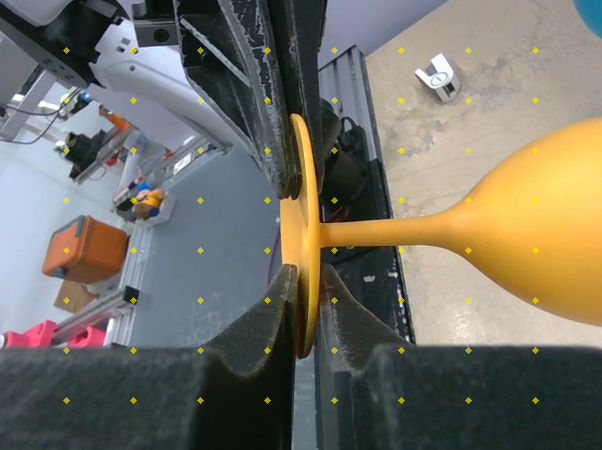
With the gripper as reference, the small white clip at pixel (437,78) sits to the right.
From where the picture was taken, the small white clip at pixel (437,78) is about 51.4 centimetres away.
